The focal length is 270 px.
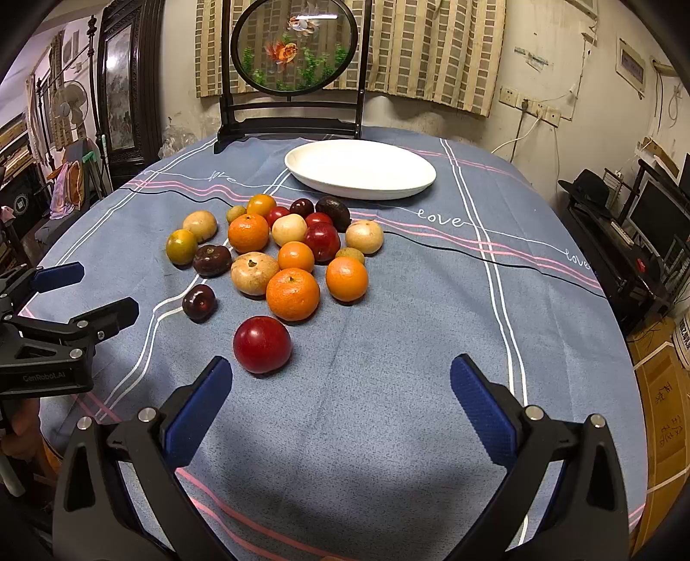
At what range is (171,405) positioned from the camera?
2.57 inches

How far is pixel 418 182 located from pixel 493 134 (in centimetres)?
93.9

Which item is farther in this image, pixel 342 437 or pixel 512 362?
pixel 512 362

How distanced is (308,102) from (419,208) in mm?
395

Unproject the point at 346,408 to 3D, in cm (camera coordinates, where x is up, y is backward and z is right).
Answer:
(-8.6, -16.5, 0.3)

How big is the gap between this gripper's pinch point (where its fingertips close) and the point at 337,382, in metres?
0.060

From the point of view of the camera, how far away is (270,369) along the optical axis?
0.556 feet

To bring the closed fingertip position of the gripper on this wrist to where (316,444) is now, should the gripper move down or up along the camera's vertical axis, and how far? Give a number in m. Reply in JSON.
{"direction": "down", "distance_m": 0.066}

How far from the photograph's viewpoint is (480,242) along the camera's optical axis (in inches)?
12.04

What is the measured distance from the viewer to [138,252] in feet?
0.880

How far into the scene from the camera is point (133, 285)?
0.227m

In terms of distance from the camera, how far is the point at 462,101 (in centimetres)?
81.8

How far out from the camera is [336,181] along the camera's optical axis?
40.7cm

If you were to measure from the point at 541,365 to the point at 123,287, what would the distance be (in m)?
0.437

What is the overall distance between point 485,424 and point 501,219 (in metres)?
0.375

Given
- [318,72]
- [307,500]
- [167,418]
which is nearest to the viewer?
[167,418]

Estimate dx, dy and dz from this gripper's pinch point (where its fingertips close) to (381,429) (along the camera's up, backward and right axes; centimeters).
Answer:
(-6.1, -2.5, 2.5)

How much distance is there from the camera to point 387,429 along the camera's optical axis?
154 millimetres

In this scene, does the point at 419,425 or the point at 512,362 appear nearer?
the point at 419,425

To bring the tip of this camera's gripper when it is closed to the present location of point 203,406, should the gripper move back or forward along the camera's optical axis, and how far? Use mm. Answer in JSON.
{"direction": "back", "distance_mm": 52}

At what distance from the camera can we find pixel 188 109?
3.713 feet

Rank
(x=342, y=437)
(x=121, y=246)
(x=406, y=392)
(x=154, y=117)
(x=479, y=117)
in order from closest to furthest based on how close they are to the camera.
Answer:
(x=342, y=437), (x=406, y=392), (x=121, y=246), (x=479, y=117), (x=154, y=117)

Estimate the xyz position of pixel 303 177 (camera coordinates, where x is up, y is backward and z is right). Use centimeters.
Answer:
(14.5, -34.6, -5.3)

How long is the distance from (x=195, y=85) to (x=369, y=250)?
1.578 metres

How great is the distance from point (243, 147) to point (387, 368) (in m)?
0.587

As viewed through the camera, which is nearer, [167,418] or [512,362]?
[167,418]

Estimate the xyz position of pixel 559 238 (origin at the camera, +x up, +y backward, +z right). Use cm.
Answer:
(7.3, -33.8, 37.4)
